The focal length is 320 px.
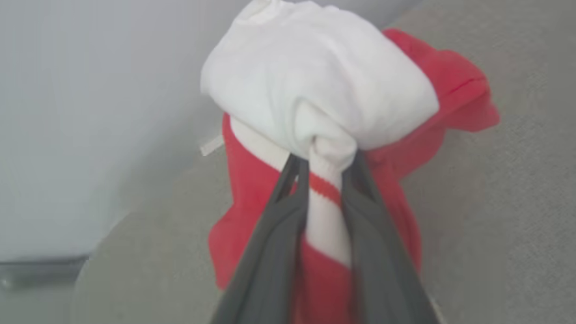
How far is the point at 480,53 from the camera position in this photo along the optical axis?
30.0cm

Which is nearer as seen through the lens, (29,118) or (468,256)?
(468,256)

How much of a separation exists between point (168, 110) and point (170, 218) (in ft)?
0.741

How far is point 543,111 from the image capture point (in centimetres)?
25.6

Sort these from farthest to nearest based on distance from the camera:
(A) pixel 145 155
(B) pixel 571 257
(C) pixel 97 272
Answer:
(A) pixel 145 155 > (C) pixel 97 272 > (B) pixel 571 257

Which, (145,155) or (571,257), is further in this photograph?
(145,155)

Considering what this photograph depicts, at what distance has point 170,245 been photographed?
1.197 ft

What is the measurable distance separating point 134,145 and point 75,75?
121 mm

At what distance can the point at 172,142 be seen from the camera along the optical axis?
0.515 metres

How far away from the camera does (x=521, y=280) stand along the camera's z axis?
228 millimetres

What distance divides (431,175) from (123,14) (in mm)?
389

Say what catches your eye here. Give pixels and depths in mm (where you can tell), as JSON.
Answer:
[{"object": "pale wall", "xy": [52, 36], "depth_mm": 383}, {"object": "garment", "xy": [313, 75]}]

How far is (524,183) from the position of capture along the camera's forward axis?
0.805 ft

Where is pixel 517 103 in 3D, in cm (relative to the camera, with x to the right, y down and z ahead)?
(21.6, -5.4, 26.8)

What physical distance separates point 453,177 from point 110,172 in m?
0.460

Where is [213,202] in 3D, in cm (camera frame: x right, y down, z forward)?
(-7.9, 4.3, 36.1)

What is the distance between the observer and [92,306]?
15.16 inches

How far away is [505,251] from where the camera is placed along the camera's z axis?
0.782ft
